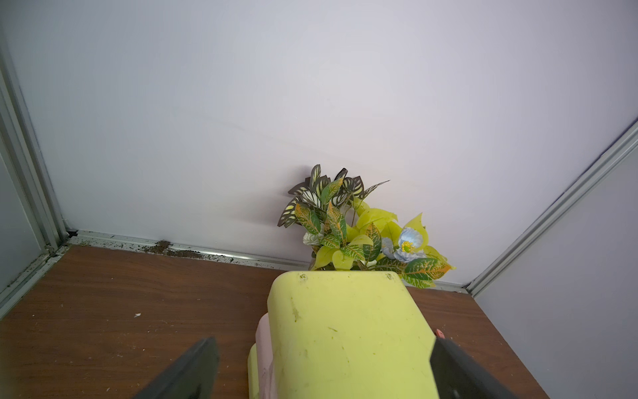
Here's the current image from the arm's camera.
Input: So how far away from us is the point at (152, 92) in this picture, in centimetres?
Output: Depth: 35.4 centimetres.
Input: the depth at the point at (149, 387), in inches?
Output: 2.7 inches.
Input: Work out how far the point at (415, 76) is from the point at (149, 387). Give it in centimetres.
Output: The distance is about 48.2 centimetres.
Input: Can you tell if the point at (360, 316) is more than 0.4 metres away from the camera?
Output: No
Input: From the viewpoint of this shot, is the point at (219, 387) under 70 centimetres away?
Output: Yes
